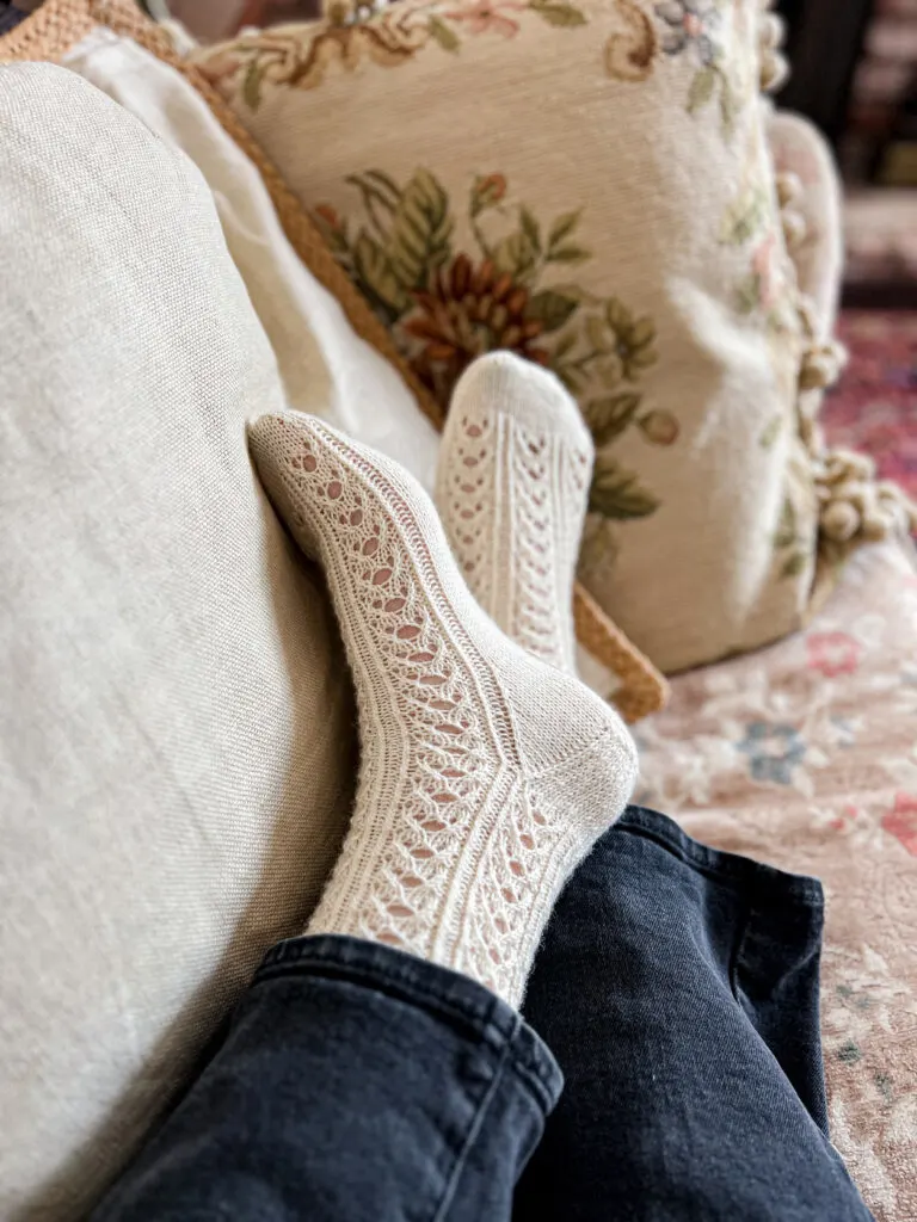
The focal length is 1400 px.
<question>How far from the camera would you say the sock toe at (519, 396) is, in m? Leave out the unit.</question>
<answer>0.772</answer>
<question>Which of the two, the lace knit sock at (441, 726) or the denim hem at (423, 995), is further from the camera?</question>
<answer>lace knit sock</answer>
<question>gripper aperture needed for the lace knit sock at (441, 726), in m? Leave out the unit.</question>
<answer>0.105</answer>
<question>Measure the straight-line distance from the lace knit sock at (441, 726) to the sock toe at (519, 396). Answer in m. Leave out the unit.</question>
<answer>0.216</answer>
